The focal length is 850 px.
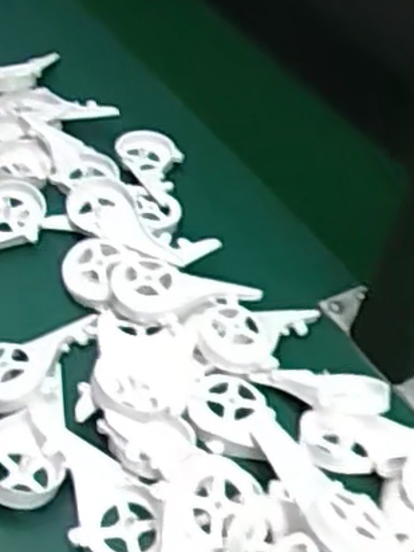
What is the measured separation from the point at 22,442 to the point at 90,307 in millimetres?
104

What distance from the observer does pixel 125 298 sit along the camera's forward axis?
50.2 cm

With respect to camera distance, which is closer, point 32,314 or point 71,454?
point 71,454

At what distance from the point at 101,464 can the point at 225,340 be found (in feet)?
0.330

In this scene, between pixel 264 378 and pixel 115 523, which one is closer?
pixel 115 523

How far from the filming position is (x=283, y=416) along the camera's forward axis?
0.487 metres

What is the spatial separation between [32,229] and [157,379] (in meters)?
0.149

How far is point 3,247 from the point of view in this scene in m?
0.545

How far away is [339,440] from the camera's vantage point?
48.6 cm

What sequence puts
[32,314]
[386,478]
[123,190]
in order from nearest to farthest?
[386,478], [32,314], [123,190]

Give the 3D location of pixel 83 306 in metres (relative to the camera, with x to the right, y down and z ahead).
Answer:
(-0.076, 0.018, 0.520)

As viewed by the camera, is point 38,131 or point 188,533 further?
point 38,131

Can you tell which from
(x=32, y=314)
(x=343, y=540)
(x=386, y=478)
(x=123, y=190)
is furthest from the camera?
(x=123, y=190)

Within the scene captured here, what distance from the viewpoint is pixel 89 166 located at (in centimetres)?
61.5

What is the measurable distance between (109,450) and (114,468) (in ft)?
0.035

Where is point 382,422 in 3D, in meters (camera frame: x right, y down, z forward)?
(0.095, 0.079, 0.482)

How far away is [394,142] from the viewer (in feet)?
5.278

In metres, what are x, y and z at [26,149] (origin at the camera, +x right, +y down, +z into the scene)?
(-0.132, -0.092, 0.609)

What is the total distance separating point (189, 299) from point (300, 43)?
161.3 centimetres

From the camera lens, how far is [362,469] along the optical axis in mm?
466

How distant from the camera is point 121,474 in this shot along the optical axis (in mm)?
437

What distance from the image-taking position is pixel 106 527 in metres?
0.427

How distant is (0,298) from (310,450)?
0.204 metres
